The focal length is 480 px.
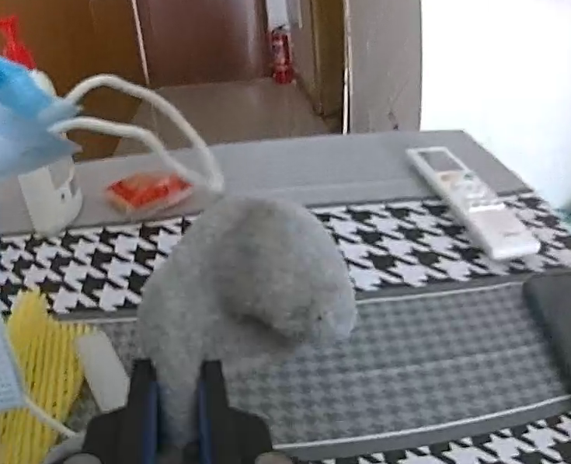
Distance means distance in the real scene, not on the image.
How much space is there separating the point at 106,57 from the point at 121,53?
1.356ft

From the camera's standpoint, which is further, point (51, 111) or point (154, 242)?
point (154, 242)

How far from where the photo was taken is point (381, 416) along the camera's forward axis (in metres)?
0.234

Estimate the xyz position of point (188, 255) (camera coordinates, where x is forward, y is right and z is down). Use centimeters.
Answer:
(14.3, -3.0, 0.7)

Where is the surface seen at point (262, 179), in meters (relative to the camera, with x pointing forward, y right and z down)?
(0.472, -0.022, -0.052)

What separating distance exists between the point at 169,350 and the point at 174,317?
1.2 cm

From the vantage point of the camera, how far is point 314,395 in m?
0.247

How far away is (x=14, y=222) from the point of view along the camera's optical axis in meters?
0.416

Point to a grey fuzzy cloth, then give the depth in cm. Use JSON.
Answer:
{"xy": [243, 283], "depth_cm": 14.8}

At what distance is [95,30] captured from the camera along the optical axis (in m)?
2.288

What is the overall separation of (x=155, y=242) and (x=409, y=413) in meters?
0.242

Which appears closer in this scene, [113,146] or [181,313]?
[181,313]

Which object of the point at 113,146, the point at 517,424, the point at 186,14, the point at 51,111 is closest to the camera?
the point at 51,111

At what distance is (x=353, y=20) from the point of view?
1.860 meters

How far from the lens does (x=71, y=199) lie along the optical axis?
1.338 ft

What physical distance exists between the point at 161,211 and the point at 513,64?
129.7 centimetres

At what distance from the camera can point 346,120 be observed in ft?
7.202

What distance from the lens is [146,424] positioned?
89 millimetres
